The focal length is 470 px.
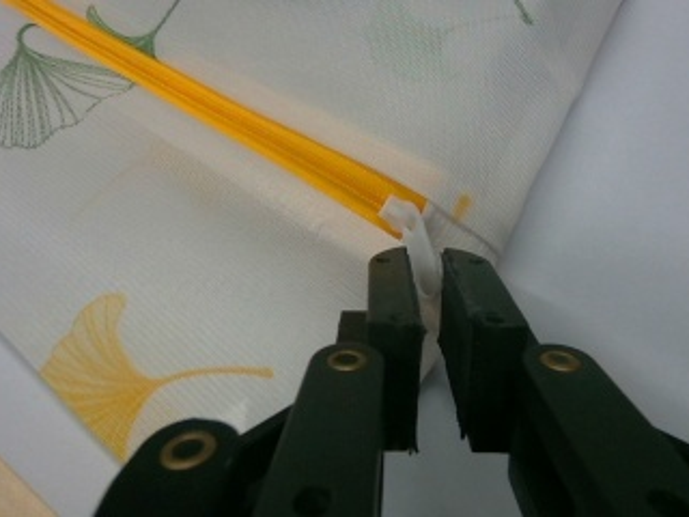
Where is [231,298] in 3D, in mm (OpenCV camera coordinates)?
(-34, 12, 146)

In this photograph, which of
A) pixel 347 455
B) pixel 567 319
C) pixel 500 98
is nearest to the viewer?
pixel 347 455

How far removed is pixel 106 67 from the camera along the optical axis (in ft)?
0.640

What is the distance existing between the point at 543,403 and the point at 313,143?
0.401 ft

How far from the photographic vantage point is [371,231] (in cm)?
13.7

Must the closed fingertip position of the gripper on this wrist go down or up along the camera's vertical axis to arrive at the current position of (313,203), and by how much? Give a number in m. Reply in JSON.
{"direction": "up", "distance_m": 0.024}

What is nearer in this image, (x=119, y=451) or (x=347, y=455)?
(x=347, y=455)

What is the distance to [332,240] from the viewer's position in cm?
14.2

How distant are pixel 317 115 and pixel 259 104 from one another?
2.3 centimetres

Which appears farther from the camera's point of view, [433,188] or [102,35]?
[102,35]

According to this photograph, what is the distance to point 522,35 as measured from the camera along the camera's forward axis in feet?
0.518

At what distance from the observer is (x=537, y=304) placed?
127 mm

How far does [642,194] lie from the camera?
129 millimetres

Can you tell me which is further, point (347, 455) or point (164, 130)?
point (164, 130)

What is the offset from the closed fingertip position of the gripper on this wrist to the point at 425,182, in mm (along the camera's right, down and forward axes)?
(7, -30, 32)

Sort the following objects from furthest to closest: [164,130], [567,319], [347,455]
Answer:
[164,130] → [567,319] → [347,455]

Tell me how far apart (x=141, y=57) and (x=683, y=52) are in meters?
0.200

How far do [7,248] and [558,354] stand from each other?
18.7 centimetres

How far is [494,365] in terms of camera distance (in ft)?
0.238

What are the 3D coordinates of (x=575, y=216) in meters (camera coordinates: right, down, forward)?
(0.068, -0.012, 0.131)

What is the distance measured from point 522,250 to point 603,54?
3.16 inches

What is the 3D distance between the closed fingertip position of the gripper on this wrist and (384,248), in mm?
25

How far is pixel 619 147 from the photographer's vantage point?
0.137 meters

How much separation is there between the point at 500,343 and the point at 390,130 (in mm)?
105

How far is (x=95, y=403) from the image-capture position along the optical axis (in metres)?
0.141

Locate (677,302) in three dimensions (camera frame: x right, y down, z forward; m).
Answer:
(0.088, 0.012, 0.116)

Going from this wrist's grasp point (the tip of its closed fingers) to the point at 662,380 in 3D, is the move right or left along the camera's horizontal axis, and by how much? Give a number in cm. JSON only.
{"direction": "right", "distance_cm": 6.2}
